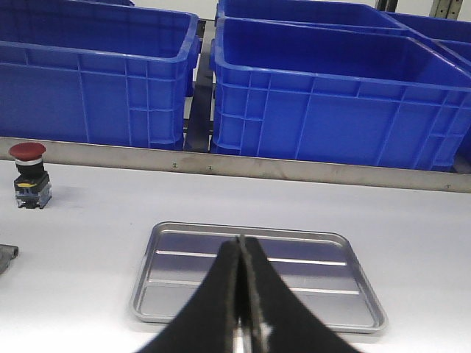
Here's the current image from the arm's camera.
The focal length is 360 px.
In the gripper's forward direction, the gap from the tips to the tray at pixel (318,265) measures 24.8 centimeters.
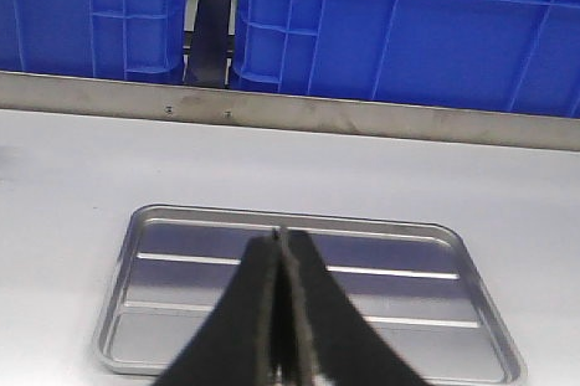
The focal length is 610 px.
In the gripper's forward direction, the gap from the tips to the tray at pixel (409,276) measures 25.1 centimeters.
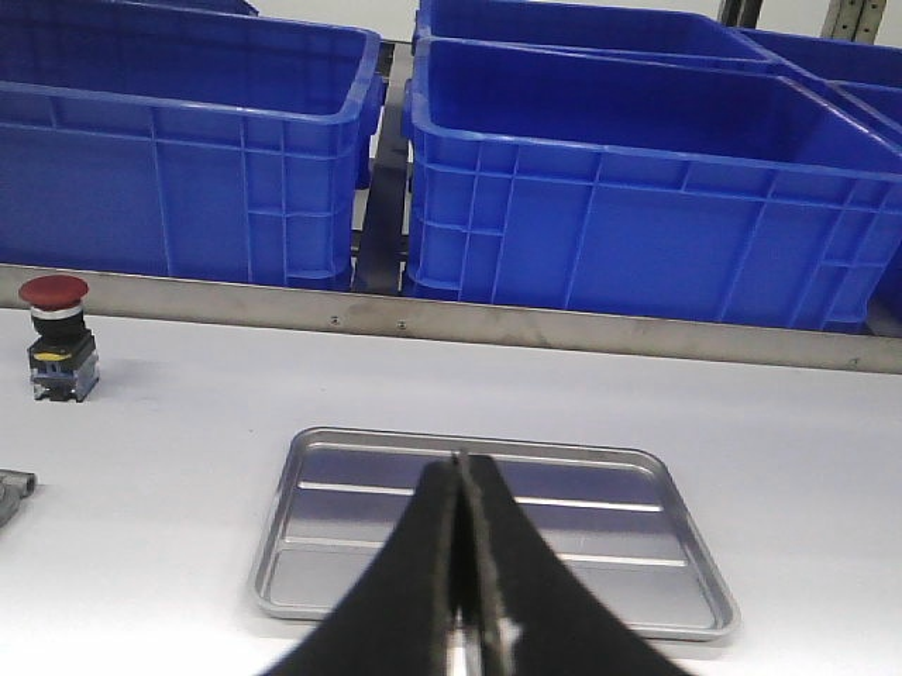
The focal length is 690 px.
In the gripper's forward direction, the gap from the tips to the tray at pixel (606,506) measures 25.3 centimeters.
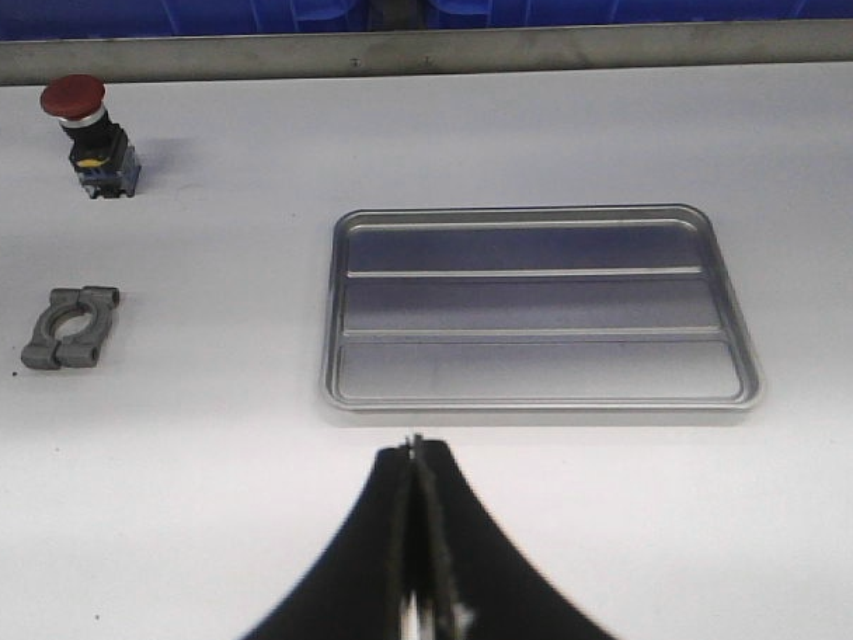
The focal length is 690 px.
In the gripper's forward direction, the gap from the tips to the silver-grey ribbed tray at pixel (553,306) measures 28.7 centimeters.
